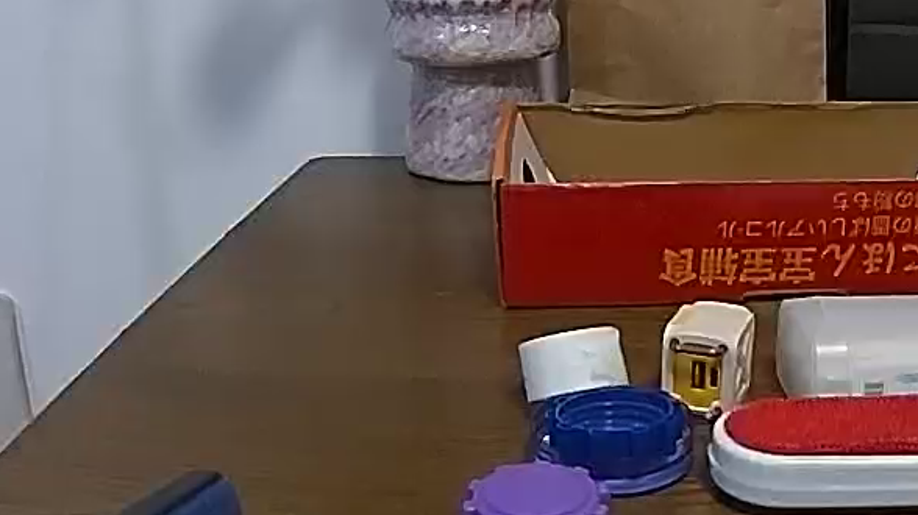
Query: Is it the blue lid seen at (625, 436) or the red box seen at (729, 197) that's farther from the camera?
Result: Comparing the red box seen at (729, 197) and the blue lid seen at (625, 436), the more distant object is the red box.
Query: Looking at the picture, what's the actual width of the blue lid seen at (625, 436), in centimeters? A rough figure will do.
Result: The span of the blue lid seen at (625, 436) from edge to edge is 6 centimeters.
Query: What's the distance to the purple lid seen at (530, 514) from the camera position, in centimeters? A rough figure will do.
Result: In this image, the depth of the purple lid seen at (530, 514) is roughly 39 centimeters.
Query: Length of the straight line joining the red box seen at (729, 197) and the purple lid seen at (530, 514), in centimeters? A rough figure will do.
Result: The purple lid seen at (530, 514) lies at a distance from the red box seen at (729, 197) of about 26 centimeters.
